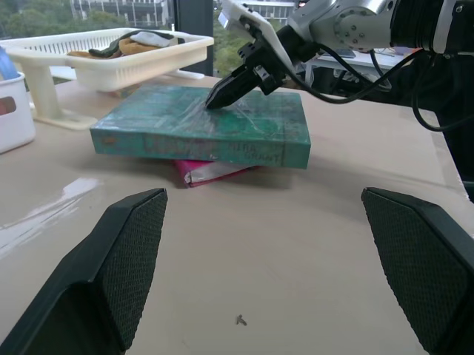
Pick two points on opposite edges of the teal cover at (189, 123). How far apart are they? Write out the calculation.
True size ≈ 22.9 cm
Edges: (103, 118), (307, 131)
Size in the image = √((307 − 103)² + (131 − 118)²) = 204 px
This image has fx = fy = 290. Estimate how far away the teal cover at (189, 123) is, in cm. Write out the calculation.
Depth = focal length × true size ÷ size in the image = 290 × 22.9 ÷ 204 = 32.6 cm
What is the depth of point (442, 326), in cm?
6.3
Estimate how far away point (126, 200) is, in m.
0.08
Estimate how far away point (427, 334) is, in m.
0.07
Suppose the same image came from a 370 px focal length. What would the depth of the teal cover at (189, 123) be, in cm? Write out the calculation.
Depth = focal length × true size ÷ size in the image = 370 × 22.9 ÷ 204 = 41.5 cm
